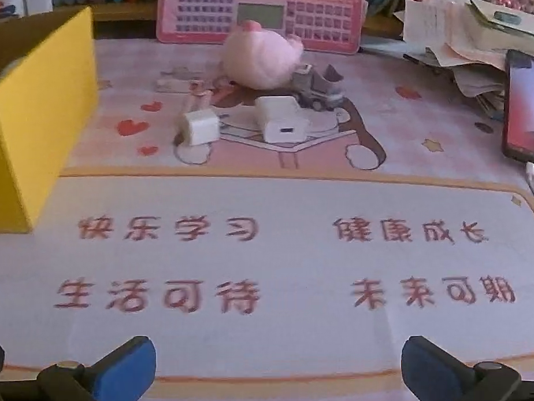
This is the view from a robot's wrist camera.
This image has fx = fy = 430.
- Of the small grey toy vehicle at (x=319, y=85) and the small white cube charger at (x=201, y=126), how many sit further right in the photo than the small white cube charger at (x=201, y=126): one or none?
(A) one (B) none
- (A)
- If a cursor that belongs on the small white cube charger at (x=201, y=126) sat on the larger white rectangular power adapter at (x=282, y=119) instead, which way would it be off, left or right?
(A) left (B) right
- (B)
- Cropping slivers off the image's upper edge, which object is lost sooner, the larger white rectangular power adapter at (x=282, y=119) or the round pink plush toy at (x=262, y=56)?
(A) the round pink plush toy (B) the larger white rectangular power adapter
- (A)
